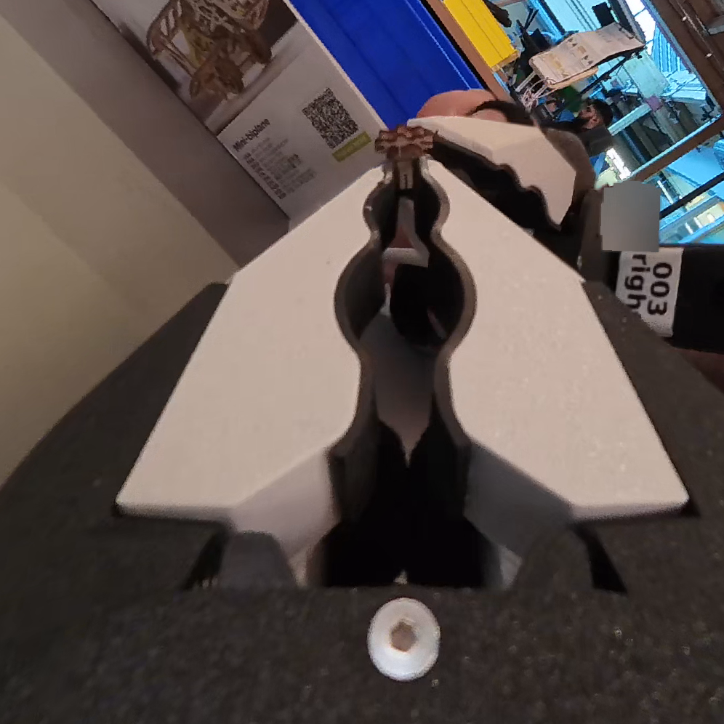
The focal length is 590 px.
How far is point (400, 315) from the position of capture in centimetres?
27.1

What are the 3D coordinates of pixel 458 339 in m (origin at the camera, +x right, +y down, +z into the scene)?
(0.015, -0.005, 0.089)

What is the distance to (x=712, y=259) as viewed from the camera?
226 mm

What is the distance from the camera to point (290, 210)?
0.296m

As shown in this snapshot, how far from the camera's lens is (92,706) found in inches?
2.17

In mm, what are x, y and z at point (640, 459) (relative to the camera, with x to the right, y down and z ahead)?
(33, 10, 70)

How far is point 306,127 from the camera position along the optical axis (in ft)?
0.821

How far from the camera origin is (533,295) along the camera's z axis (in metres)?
0.092

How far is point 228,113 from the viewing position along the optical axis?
10.40 inches

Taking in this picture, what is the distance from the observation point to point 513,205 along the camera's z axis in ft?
0.659

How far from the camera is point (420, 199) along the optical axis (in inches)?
4.69

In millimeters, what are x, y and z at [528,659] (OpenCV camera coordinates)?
(14, 23, 54)
